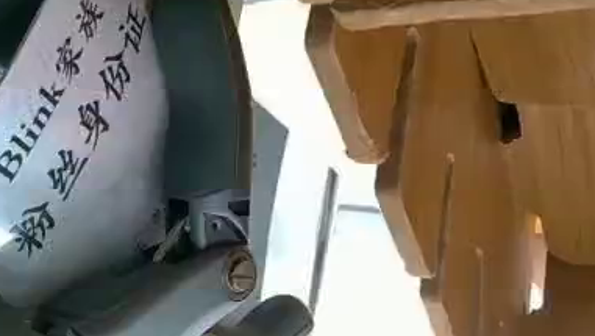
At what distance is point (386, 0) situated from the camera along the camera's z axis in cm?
7.4

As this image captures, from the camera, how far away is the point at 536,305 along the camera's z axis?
17.7 cm

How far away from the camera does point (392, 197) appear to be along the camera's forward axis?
0.097 m

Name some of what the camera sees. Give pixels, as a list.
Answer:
- card (67,116)

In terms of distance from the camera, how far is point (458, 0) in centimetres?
7.0
